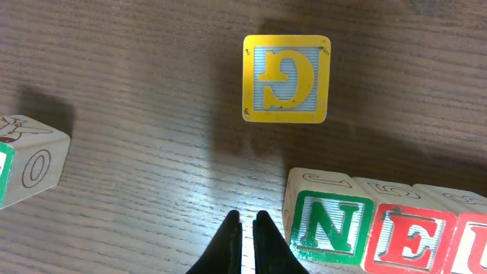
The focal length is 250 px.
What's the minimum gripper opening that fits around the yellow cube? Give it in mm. 30
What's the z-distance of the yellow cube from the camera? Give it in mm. 86
